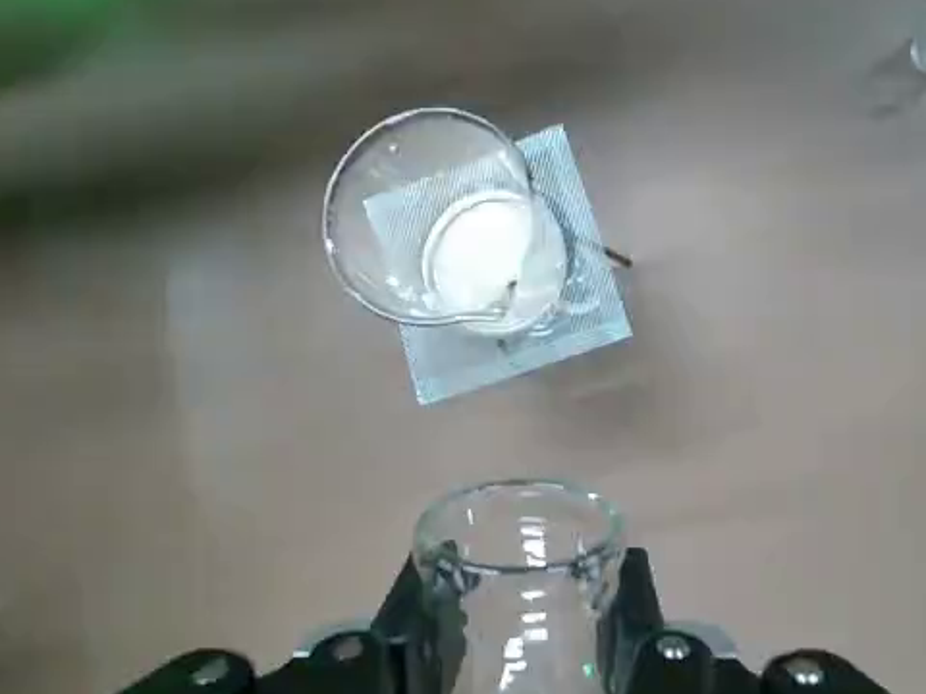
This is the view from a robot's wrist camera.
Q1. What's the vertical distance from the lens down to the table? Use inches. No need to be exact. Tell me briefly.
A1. The camera is 21 in above the table.

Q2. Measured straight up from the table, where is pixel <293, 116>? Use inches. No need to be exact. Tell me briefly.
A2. Measured up from the table, pixel <293, 116> is at 0 in.

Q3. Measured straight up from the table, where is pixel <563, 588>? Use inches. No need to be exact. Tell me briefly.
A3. Pixel <563, 588> is 16 in above the table.

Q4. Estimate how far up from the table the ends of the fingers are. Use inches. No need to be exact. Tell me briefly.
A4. To bring its tips level with the table, the hand must descend 15 in.

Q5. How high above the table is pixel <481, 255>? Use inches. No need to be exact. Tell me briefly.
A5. Measured up from the table, pixel <481, 255> is at 6 in.

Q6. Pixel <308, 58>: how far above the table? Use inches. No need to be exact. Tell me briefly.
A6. Measured up from the table, pixel <308, 58> is at 0 in.

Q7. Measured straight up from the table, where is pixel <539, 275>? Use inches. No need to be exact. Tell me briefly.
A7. Pixel <539, 275> is 5 in above the table.

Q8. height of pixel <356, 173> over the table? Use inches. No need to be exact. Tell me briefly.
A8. Relative to the table, the height of pixel <356, 173> is 10 in.

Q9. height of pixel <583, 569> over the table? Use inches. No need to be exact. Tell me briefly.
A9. Pixel <583, 569> is 16 in above the table.

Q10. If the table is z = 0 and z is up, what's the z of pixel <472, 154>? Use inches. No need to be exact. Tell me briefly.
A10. Pixel <472, 154> is 9 in above the table.

